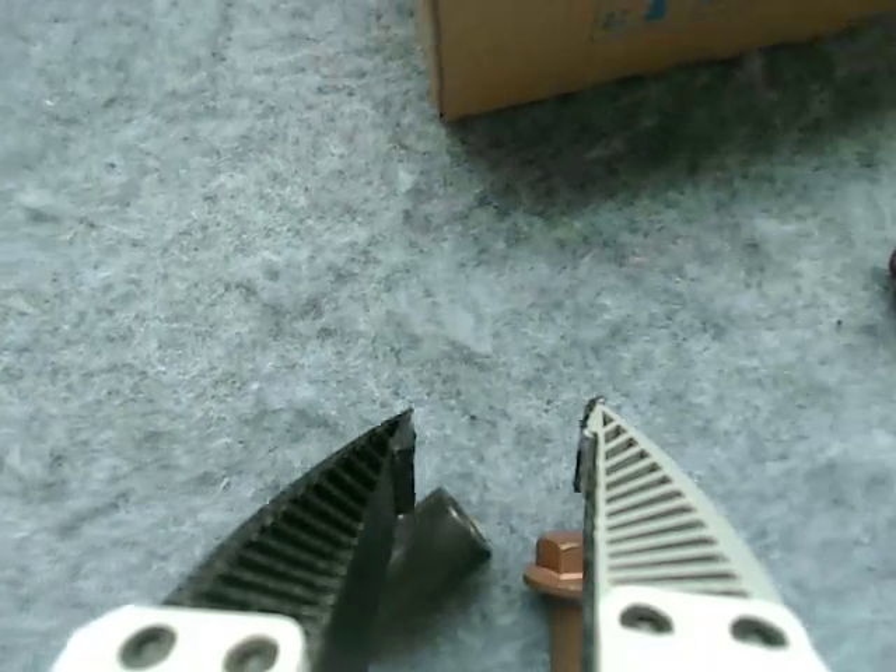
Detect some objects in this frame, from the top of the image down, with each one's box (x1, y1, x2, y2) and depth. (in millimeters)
brown cardboard box: [417, 0, 896, 119]; 130 mm
black cylinder: [379, 489, 491, 627]; 125 mm
copper hex bolt: [524, 531, 584, 672]; 123 mm

